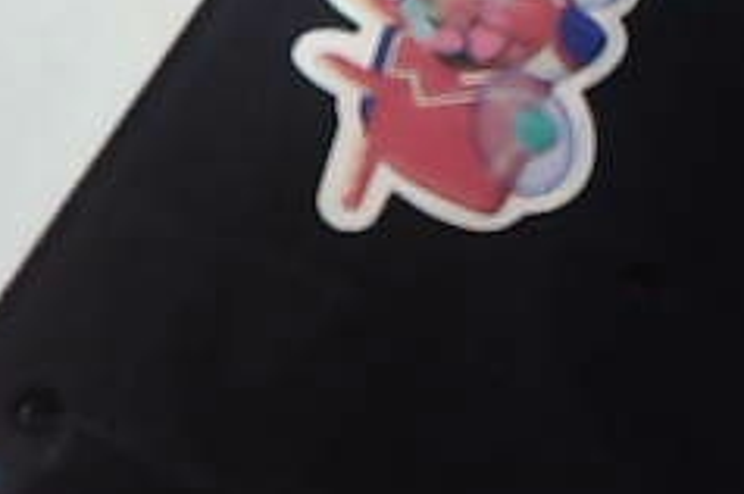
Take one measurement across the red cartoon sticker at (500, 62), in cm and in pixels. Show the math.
Real span ≈ 3.3 cm
Edges: (329, 91), (625, 42)
Apparent span = √((625 − 329)² + (91 − 42)²) = 300 px
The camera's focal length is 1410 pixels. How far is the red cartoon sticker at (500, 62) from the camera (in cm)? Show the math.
Distance from the camera = focal length × real span ÷ apparent span = 1410 × 3.3 ÷ 300 = 15.5 cm
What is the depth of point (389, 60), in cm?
14.6
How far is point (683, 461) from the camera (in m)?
0.13
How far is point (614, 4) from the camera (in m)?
0.16
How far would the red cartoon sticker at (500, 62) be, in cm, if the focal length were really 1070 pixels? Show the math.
Distance from the camera = focal length × real span ÷ apparent span = 1070 × 3.3 ÷ 300 = 11.8 cm
